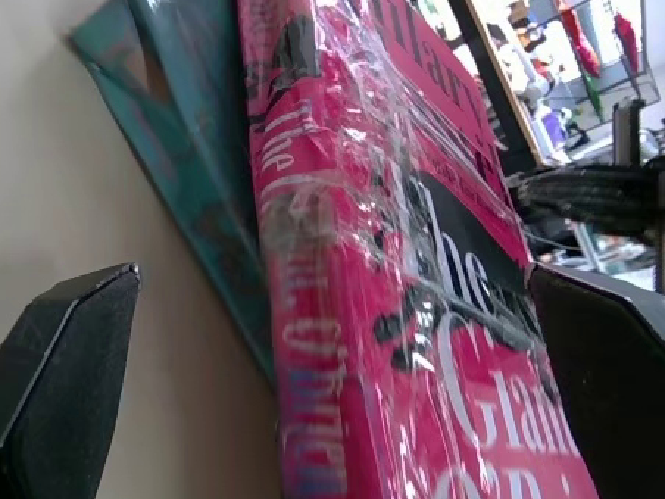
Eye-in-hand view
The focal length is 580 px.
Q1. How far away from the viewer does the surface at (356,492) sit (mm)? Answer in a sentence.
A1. The range from the camera to the surface at (356,492) is 101 mm.

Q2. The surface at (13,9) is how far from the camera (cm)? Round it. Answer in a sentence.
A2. From the viewpoint of this photo, the surface at (13,9) is 14 cm away.

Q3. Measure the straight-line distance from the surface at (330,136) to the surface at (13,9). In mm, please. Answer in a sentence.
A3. Measured point to point, the surface at (330,136) and the surface at (13,9) are 88 mm apart.

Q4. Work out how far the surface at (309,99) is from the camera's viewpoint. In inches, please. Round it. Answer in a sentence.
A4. The distance between the lens and the surface at (309,99) is 5 in.

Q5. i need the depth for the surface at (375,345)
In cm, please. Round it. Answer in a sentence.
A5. From where the picture was taken, the surface at (375,345) is about 12 cm away.

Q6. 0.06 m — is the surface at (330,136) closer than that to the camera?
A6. Nope

